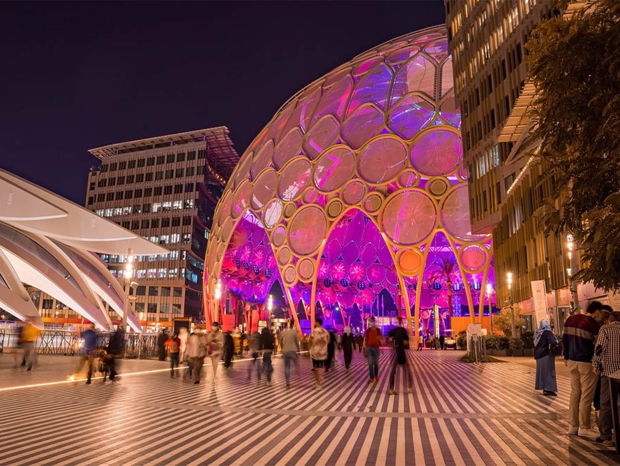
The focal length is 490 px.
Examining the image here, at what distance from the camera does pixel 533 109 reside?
7169 millimetres

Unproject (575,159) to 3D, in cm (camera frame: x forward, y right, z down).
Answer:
(612, 329, -91)

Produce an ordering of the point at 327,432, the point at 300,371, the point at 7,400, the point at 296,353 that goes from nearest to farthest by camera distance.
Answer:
1. the point at 327,432
2. the point at 7,400
3. the point at 296,353
4. the point at 300,371

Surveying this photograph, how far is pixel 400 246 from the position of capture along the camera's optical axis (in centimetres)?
4286

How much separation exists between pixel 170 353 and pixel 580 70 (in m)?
15.0

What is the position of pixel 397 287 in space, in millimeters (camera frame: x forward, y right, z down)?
(72709, 12888, 8040)

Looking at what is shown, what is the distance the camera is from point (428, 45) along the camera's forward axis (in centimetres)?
4710

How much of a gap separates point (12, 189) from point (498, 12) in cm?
3074

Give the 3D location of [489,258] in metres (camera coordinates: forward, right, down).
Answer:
(40.69, 14.81, 2.07)

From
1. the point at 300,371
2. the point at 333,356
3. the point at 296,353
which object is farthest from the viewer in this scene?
the point at 333,356

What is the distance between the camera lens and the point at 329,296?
74896 millimetres

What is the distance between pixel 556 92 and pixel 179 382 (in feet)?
41.5

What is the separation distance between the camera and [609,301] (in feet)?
64.7

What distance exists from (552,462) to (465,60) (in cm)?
3715

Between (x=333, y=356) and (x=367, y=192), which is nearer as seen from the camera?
(x=333, y=356)

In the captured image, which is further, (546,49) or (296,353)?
(296,353)

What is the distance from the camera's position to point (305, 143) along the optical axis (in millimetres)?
48592

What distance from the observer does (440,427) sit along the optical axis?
7.53 m

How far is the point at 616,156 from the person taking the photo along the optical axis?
560 centimetres

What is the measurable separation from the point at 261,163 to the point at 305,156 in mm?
6606

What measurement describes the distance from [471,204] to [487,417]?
103ft

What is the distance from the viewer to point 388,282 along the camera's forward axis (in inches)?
2850

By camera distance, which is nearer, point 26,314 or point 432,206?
point 26,314
